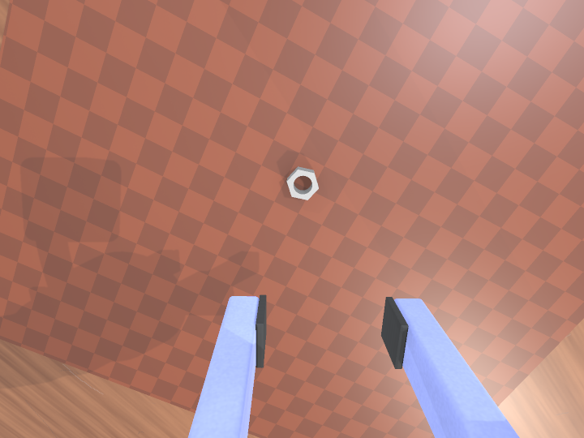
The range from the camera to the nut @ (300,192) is 7.7 inches.
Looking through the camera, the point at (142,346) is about 9.5 inches away.
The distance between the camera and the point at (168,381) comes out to 10.0 inches.
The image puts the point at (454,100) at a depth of 7.2 inches.
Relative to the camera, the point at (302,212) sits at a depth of 8.1 inches.
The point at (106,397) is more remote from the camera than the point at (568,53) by 3.4 inches.
